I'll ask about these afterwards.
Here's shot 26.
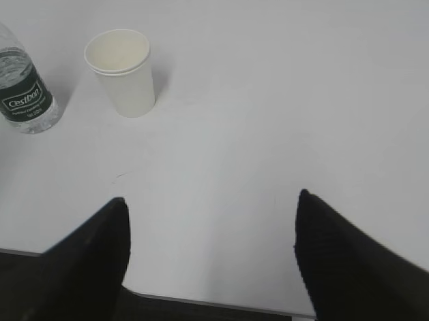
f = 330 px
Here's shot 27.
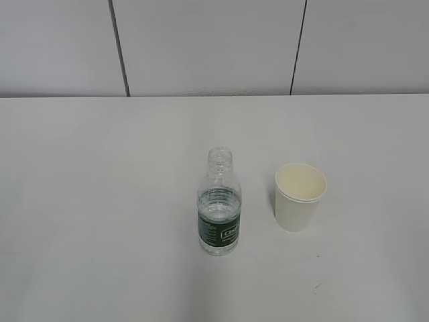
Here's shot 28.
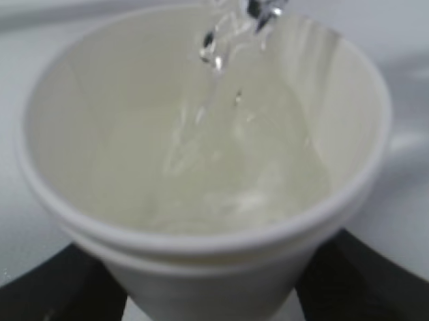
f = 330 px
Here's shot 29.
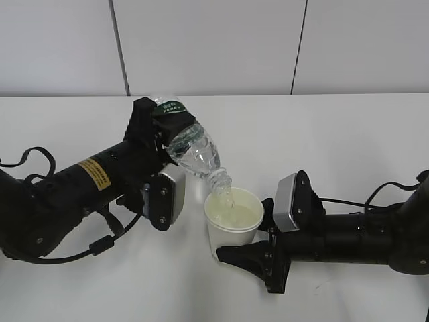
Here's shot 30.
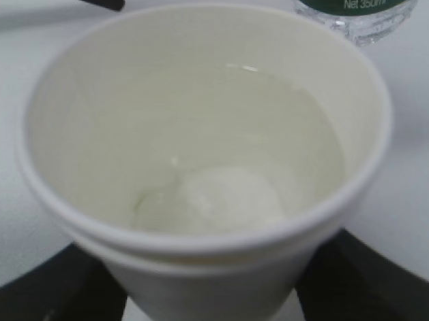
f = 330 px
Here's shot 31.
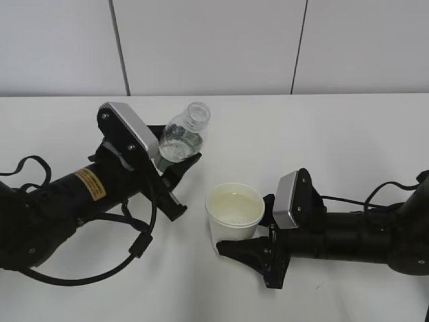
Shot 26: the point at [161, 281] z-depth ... 320 mm
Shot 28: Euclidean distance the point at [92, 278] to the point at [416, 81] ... 254 mm
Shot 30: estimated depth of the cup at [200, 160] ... 139 mm
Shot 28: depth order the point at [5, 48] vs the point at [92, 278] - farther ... The point at [5, 48]
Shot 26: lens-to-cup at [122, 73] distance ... 360 mm
